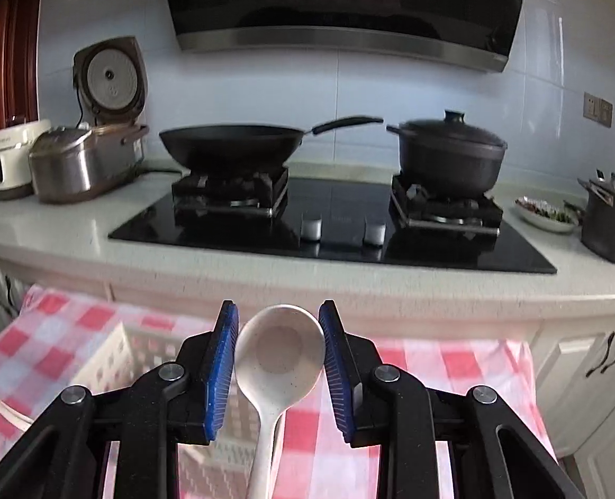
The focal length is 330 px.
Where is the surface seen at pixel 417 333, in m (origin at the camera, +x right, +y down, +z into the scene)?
(0.162, 0.124, 0.452)

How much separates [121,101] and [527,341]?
3.867ft

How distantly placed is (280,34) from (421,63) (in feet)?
1.33

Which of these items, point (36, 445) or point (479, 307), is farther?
point (479, 307)

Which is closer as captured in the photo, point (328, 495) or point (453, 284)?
point (328, 495)

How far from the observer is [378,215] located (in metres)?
0.65

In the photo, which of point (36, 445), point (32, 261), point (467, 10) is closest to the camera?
point (36, 445)

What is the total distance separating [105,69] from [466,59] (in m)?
1.03

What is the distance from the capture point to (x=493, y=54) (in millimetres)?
653

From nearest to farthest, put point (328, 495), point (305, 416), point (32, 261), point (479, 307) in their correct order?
point (328, 495), point (305, 416), point (479, 307), point (32, 261)

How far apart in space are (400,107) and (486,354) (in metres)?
0.71

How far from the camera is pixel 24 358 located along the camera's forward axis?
0.33m

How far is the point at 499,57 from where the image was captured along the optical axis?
65.4cm

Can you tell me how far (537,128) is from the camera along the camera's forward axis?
823 millimetres

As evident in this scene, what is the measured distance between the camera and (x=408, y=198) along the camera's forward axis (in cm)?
59.9

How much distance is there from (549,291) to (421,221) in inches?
11.07

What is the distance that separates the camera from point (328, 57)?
0.80 meters

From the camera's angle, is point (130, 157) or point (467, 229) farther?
point (130, 157)

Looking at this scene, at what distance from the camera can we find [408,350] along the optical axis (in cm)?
44.3

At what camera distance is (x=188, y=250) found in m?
0.48

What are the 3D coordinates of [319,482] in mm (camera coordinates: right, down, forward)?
(18, 230, 263)

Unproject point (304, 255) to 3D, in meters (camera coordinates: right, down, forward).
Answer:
(-0.005, 0.009, 0.486)

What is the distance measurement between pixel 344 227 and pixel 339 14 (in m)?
0.53
